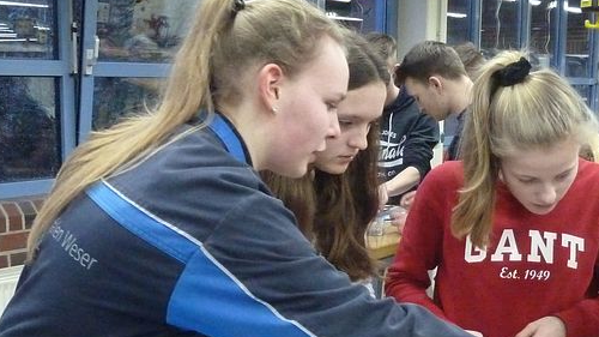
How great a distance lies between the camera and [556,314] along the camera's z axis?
147 centimetres

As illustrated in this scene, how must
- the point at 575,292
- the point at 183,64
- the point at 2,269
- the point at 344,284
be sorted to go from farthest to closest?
the point at 2,269 → the point at 575,292 → the point at 183,64 → the point at 344,284

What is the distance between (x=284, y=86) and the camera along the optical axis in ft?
3.35

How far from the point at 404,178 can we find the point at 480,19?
3.01m

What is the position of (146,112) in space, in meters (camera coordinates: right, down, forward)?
(-0.23, -0.08, 1.20)

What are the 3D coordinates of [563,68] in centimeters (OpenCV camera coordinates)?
(248, -94, 717)

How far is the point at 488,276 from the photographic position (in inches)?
60.4

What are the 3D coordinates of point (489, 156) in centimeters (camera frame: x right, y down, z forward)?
(37, -2, 151)

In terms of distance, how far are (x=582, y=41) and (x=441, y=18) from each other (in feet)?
9.47

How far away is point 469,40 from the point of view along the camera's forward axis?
596cm

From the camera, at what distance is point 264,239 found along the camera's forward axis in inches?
34.3

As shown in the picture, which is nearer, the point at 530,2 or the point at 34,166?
the point at 34,166

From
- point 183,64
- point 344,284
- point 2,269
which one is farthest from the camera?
point 2,269

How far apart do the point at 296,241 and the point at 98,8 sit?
282 centimetres

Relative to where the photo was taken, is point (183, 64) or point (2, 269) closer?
point (183, 64)

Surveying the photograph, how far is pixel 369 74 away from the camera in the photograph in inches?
66.1

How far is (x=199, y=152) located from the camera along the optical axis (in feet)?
3.05

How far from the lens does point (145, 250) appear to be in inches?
34.5

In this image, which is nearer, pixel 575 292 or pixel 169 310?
pixel 169 310

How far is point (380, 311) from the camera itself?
2.90ft

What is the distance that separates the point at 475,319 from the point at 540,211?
256mm

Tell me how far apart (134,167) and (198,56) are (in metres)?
0.20

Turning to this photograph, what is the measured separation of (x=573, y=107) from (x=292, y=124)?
69 centimetres
